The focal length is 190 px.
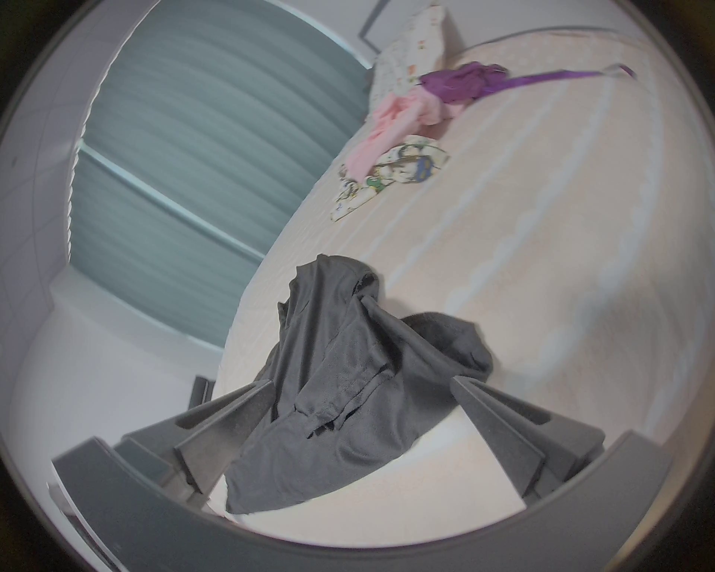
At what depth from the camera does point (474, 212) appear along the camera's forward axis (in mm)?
163

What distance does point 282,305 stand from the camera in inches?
16.48

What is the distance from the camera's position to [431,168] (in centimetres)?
23.7

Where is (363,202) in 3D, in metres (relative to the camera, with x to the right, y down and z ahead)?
(0.013, -0.167, 0.368)

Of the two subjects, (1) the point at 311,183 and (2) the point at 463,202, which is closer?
(2) the point at 463,202

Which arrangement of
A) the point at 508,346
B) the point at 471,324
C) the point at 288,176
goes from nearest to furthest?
1. the point at 508,346
2. the point at 471,324
3. the point at 288,176

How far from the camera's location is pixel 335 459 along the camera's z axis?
131 mm

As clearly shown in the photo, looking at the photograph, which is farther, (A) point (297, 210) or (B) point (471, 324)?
(A) point (297, 210)

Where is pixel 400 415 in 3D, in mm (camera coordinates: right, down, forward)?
(30, 91, 119)

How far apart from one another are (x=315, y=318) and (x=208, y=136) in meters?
1.713

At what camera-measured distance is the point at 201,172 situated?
43.95 inches

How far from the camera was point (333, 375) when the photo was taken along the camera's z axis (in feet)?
0.564

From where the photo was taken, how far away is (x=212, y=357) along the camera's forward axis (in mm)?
2035

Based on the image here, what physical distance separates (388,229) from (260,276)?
3.354ft

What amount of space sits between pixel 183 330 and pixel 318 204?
2.424m

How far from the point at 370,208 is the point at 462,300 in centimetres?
25.4

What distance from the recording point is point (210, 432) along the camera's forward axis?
0.044 metres

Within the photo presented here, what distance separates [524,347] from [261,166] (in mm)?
1726

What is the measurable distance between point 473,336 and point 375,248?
0.595 ft

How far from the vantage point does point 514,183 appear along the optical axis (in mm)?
136

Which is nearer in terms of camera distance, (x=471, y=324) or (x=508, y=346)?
(x=508, y=346)

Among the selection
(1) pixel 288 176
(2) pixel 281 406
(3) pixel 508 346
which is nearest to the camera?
(3) pixel 508 346

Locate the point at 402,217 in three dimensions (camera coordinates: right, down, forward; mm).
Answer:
(61, -92, 250)
